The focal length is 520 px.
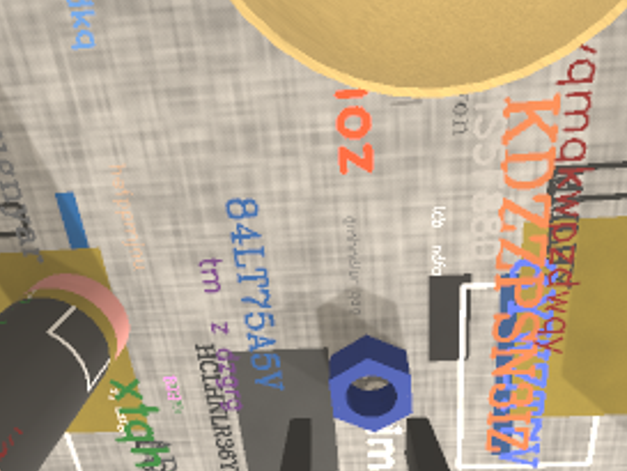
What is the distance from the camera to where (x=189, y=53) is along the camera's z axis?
214mm

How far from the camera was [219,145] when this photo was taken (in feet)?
0.745

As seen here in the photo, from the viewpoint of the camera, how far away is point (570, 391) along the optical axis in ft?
0.862

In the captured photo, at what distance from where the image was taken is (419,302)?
249 mm

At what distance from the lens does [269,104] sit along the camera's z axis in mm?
219
